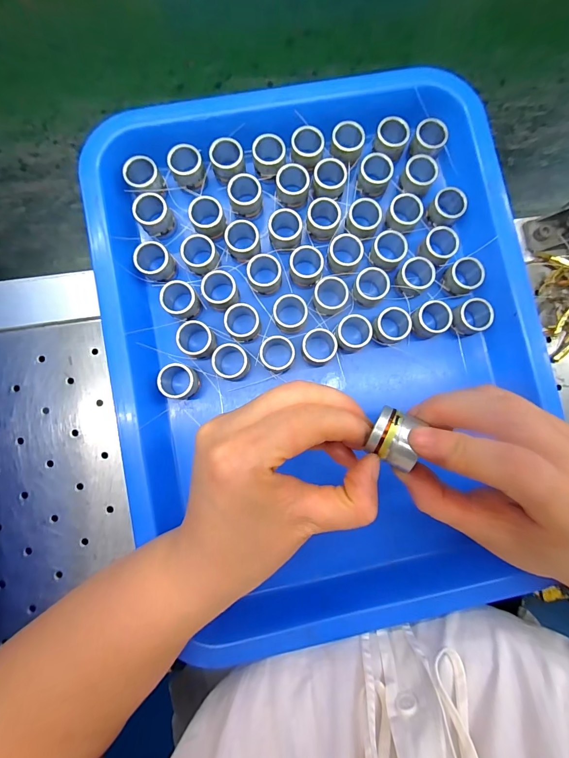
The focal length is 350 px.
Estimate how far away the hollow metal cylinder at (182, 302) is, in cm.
25.4
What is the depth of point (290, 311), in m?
0.25
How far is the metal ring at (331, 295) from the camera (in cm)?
25.5
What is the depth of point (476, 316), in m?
0.25
